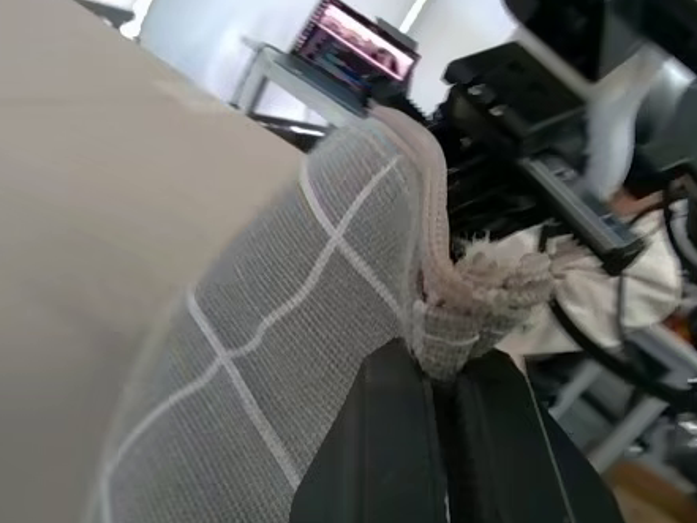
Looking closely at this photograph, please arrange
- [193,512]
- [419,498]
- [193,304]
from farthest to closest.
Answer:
1. [193,304]
2. [193,512]
3. [419,498]

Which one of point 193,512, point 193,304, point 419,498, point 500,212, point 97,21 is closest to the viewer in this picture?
point 419,498

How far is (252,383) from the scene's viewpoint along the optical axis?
123 mm

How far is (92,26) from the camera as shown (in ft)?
2.234

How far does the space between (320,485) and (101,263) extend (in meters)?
0.247

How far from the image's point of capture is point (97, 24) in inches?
27.36

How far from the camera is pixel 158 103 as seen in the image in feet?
1.832

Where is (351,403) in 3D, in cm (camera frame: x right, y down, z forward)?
(0.0, 1.7, 7.3)

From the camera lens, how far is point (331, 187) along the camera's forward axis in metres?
0.138

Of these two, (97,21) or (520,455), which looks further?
(97,21)

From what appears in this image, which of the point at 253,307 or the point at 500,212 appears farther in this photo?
the point at 500,212

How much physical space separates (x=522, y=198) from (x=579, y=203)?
2.1cm

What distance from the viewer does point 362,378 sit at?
0.250 feet

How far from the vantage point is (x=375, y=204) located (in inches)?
4.98

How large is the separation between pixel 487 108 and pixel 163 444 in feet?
0.454

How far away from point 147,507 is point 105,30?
68.1cm

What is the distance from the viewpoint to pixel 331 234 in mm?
131

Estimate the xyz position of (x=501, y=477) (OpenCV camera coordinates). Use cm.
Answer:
(1.6, 2.2, 6.3)

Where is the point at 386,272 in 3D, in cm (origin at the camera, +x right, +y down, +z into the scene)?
(0.7, 0.2, 11.8)

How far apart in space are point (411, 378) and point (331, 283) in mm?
51

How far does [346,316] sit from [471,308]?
0.045 m

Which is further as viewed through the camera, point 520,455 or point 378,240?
point 378,240

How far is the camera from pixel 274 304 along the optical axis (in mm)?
131
